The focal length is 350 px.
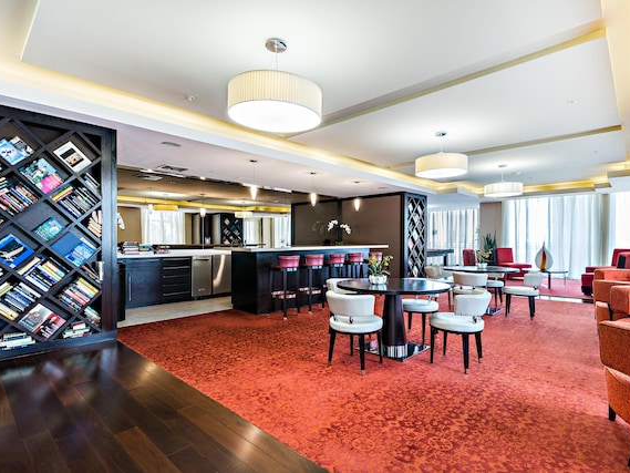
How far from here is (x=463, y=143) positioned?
575 centimetres

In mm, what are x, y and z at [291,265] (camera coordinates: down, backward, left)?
(505, -6068, 402)

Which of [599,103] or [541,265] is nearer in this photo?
[599,103]

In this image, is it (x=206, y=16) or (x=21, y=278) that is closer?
(x=206, y=16)

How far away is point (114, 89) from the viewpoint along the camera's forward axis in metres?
3.88

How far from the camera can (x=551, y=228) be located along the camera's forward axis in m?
11.0

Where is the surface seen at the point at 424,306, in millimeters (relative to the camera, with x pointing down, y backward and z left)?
(863, -4237, -1357)

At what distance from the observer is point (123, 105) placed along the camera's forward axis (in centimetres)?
409

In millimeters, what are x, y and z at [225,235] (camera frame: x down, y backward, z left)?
(-33, -11005, 2822)

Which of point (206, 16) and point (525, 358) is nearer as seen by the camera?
point (206, 16)

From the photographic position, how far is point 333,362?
3.59 m

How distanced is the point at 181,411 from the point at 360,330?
168cm

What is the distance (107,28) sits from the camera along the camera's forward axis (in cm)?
272

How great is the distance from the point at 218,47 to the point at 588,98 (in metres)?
4.04

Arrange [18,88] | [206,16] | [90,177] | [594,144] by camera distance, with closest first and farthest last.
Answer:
[206,16]
[18,88]
[90,177]
[594,144]

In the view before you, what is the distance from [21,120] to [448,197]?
9812mm

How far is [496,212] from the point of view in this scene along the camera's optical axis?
11.8 m

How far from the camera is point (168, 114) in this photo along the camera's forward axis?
4.47 metres

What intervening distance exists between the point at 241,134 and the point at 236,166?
914mm

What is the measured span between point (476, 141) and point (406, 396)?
14.5 ft

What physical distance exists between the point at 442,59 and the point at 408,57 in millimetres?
317

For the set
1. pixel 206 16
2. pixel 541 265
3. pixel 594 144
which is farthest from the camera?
pixel 541 265

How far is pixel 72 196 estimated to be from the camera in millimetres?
3871
